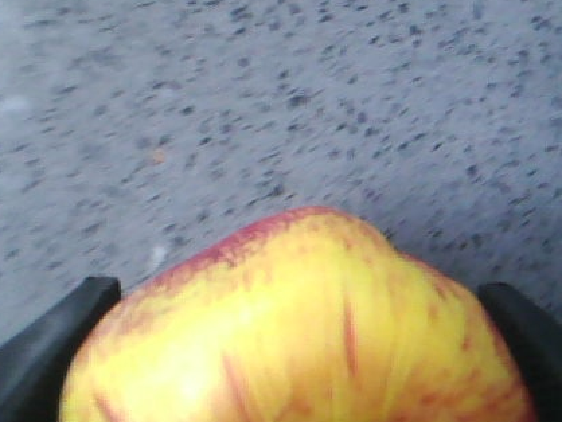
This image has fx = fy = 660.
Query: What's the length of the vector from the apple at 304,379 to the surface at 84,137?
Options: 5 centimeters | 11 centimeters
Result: 11 centimeters
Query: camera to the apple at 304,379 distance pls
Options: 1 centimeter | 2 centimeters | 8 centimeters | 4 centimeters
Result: 8 centimeters
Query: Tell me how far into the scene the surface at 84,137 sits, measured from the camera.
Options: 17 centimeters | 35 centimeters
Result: 17 centimeters
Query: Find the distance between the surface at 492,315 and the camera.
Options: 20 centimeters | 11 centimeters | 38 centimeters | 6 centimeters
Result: 11 centimeters
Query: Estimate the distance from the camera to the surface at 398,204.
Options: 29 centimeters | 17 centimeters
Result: 17 centimeters
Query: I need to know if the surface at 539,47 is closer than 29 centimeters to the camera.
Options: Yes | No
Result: Yes
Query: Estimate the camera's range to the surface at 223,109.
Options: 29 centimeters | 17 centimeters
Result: 17 centimeters
